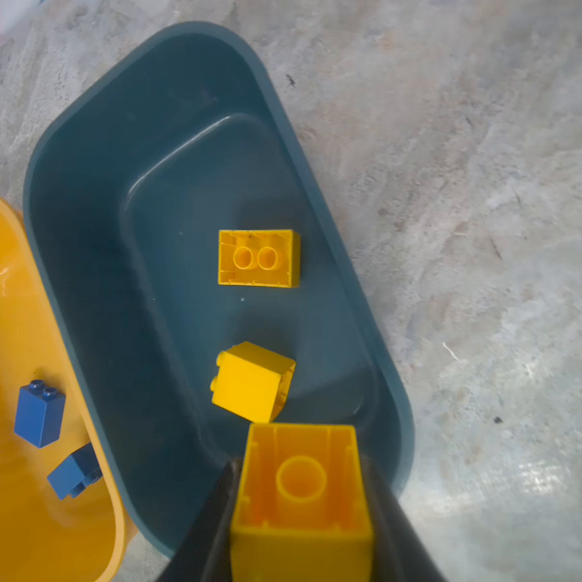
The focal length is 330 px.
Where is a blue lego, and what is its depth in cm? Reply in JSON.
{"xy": [41, 401], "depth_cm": 25.7}
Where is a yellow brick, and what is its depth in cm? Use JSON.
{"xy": [252, 380], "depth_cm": 19.1}
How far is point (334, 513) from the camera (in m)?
0.070
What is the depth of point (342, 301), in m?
0.204
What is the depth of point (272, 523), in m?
0.068
